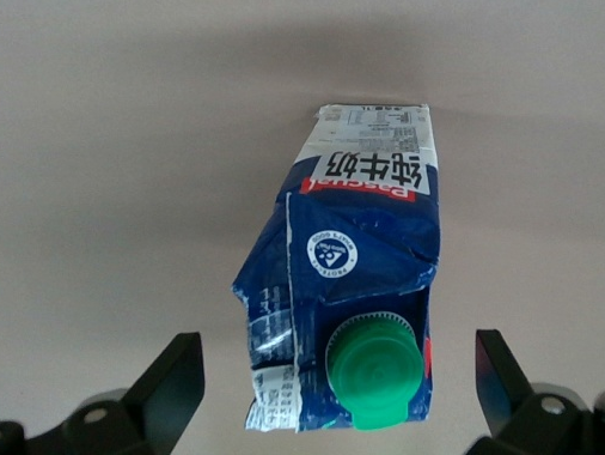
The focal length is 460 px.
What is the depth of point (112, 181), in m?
0.355
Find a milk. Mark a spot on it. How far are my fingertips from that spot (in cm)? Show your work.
Where the fingertips would meet: at (339, 338), depth ≈ 16.4 cm
Milk: at (349, 275), depth ≈ 15.3 cm
Ahead = object depth - fingertip depth = 15.3 - 16.4 = -1.1 cm
Right of the fingertips ≈ 0.4 cm
Down from the fingertips ≈ -2.5 cm
Total distance = sqrt(ahead^2 + right^2 + down^2) = sqrt((-1.1)^2 + 0.4^2 + (-2.5)^2) = 2.8 cm
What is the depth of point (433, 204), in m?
0.184
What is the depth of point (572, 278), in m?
0.364
